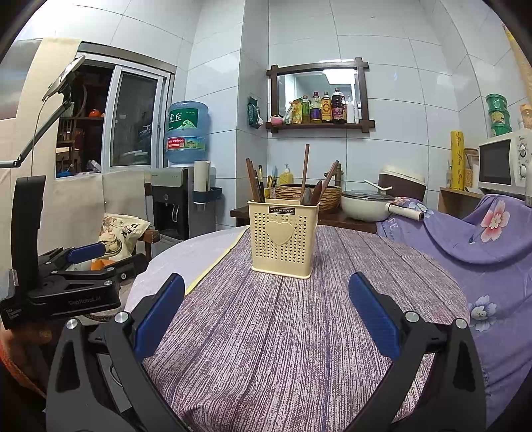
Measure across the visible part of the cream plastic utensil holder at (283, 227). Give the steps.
True size: about 13.3 cm
Edges: (251, 234), (314, 241)
Apparent size = sqrt((314 - 251)^2 + (241 - 234)^2) = 63 px
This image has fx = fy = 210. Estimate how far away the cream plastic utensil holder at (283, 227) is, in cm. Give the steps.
Depth = focal length * true size / apparent size = 210 * 13.3 / 63 = 44.3 cm
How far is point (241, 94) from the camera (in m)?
1.129
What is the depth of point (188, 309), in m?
0.294
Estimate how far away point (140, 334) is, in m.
0.059
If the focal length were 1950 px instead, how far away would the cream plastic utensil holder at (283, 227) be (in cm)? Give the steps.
Depth = focal length * true size / apparent size = 1950 * 13.3 / 63 = 411.7 cm
